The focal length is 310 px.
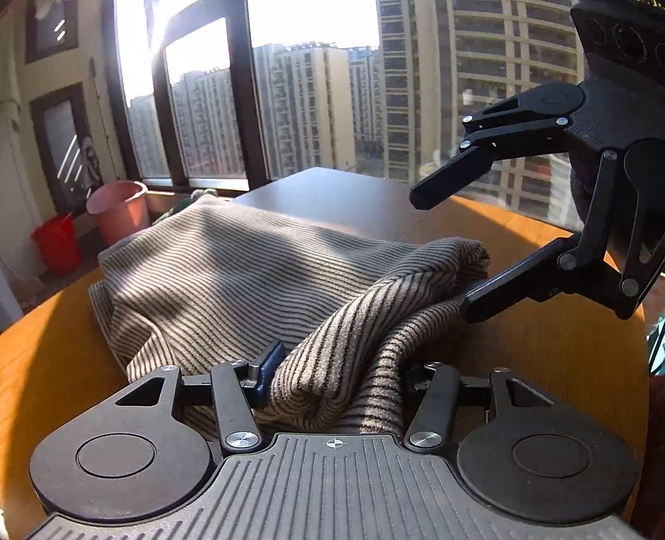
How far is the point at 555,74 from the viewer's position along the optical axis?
63.1 cm

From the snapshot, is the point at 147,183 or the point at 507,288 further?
the point at 147,183

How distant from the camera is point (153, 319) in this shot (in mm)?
171

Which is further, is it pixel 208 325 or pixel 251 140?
pixel 251 140

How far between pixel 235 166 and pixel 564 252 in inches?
62.88

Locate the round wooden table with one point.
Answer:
[53, 332]

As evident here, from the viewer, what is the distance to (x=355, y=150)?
3.734 feet

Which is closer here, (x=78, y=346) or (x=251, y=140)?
(x=78, y=346)

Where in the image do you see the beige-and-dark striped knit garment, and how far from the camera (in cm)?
[233,274], 20.4 cm

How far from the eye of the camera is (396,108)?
3.179 feet

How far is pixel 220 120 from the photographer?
4.423 feet

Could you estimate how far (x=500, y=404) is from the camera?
69 mm

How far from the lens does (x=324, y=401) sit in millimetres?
117

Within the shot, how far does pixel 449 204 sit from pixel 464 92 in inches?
28.60

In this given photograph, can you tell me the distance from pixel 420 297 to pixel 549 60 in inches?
41.19

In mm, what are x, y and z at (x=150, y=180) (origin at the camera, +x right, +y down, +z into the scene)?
(-1349, -682, 1923)

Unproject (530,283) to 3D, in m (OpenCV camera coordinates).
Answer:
(0.080, 0.004, 0.108)

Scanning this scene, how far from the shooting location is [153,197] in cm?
178.5

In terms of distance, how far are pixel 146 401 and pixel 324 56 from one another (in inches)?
48.59
